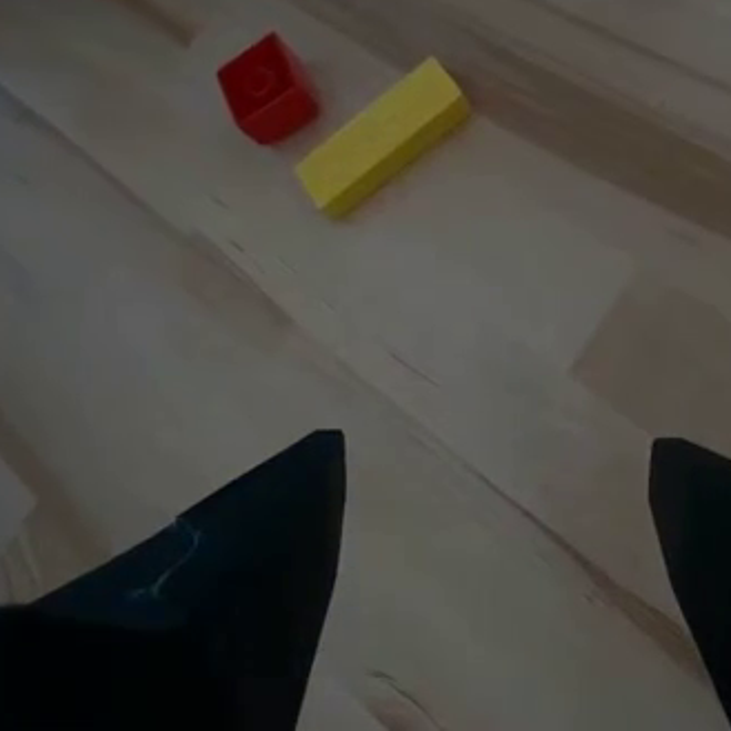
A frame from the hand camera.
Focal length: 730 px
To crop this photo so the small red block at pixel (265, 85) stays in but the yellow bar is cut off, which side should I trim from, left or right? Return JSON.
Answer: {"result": "right"}
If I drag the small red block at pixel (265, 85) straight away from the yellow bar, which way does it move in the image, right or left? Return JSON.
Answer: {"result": "left"}
